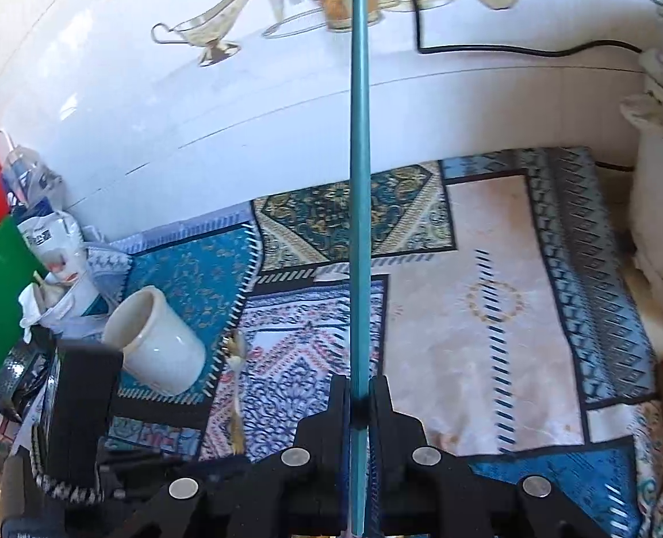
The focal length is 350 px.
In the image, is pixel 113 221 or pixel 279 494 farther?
pixel 113 221

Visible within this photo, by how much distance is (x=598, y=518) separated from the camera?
0.143 meters

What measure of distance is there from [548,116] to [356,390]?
0.363 meters

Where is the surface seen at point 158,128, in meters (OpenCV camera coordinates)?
(-0.221, -0.182, 0.389)

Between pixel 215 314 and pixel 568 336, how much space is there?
38.9 cm

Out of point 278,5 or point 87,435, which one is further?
point 278,5

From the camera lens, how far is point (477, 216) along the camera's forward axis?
1.214 feet

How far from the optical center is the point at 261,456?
27.3cm

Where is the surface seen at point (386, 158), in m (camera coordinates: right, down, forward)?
(0.061, -0.126, 0.386)

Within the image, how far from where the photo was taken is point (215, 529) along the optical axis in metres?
0.059

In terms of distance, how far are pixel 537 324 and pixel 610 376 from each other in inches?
3.30

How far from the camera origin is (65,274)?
0.429m

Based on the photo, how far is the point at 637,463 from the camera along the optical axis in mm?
154

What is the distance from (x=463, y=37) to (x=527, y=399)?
329 millimetres

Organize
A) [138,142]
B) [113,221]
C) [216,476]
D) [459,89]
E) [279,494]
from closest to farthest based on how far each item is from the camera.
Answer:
[279,494] → [216,476] → [459,89] → [138,142] → [113,221]

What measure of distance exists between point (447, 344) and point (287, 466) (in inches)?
9.82

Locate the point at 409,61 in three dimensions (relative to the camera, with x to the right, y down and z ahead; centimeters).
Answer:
(7.3, -20.7, 30.1)

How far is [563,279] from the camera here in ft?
0.962

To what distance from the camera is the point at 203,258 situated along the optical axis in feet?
1.653

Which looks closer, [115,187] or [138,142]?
[138,142]

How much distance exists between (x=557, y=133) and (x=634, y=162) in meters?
0.113

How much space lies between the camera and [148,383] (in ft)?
1.079

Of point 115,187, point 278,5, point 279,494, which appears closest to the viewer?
point 279,494
